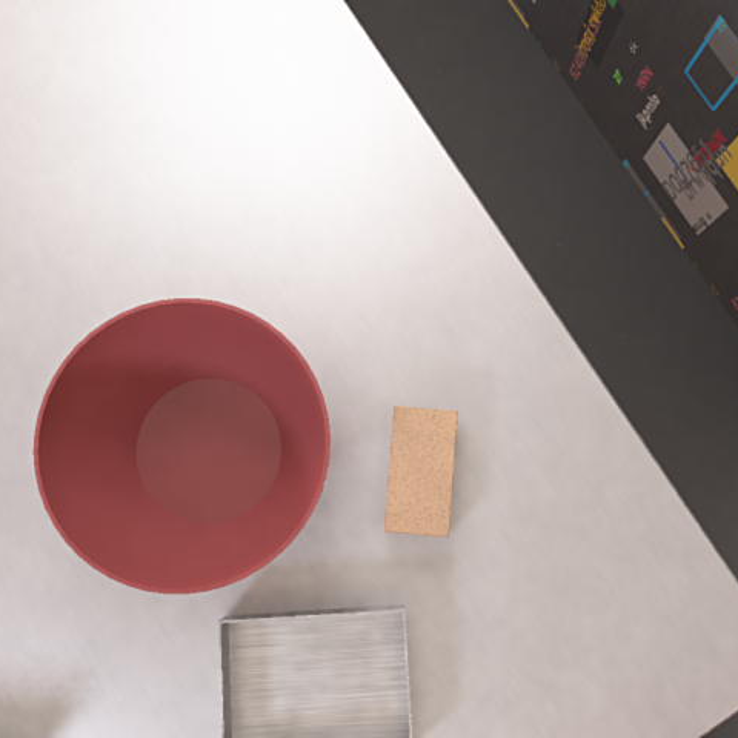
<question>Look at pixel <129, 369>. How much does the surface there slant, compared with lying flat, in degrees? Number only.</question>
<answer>59</answer>
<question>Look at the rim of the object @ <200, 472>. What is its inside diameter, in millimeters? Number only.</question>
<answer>183</answer>
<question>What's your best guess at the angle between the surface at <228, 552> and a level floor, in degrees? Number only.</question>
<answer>59</answer>
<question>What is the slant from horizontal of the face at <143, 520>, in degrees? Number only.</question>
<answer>52</answer>
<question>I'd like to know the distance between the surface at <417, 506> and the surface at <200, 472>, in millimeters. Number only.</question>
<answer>159</answer>
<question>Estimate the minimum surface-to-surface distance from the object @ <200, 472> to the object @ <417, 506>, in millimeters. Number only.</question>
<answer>52</answer>
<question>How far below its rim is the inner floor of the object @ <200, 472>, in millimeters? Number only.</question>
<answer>84</answer>
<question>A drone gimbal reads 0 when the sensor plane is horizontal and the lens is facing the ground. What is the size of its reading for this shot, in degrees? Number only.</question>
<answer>8</answer>
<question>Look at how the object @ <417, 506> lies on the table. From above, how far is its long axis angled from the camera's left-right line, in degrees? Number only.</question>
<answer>85</answer>
